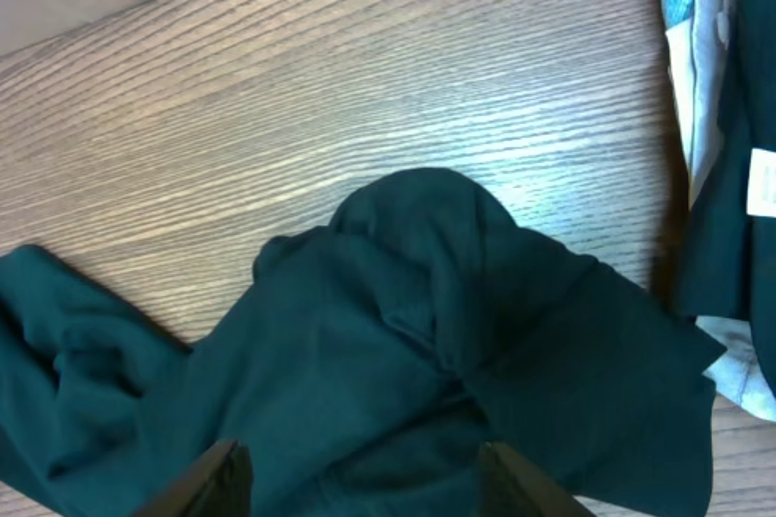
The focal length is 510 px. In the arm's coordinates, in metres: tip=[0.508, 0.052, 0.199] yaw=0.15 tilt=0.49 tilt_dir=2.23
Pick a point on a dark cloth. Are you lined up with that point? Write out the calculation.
Dark cloth: at (422, 337)
Where the gripper would land: (446, 346)
Error right in the picture: about -0.014 m
Error up in the picture: about 0.004 m
Picture right, in the arm's axes = (cos(yaw), sin(yaw)) = (cos(0.15), sin(0.15)) = (0.989, 0.149)
Picture up, in the arm's axes = (-sin(yaw), cos(yaw)) = (-0.149, 0.989)
Move = error right * picture right + error up * picture up = -0.014 * (0.989, 0.149) + 0.004 * (-0.149, 0.989) = (-0.014, 0.002) m
New position = tip + move = (0.508, 0.052) + (-0.014, 0.002) = (0.494, 0.054) m
Length of the move = sqrt((-0.014)^2 + 0.002^2) = 0.014 m
Lined up (within 0.02 m)? 0.014 < 0.02, so yes
